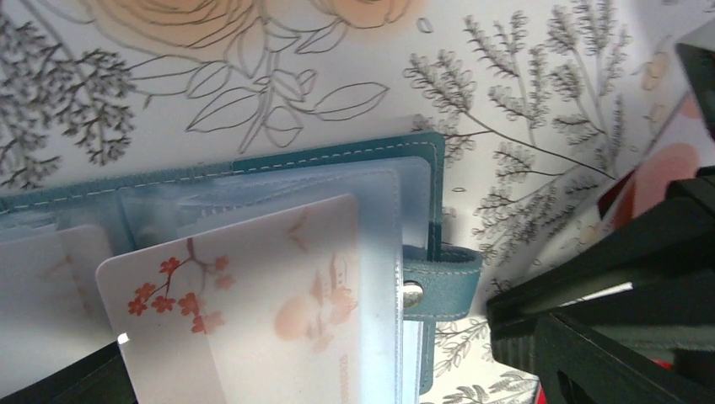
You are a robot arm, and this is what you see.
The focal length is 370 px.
**Question:** If a finger tracing straight across the picture must touch the blossom-printed white card at [232, 303] before the pale VIP card at [56, 330], does it start from the right or left?
**Answer:** right

**Question:** After spinning the image half a turn, is the pale VIP card at [56, 330] on the left-hand side?
**Answer:** no

**Question:** Is less or more of the blossom-printed white card at [232, 303] found on the photo's right half than on its left half?
**Answer:** less

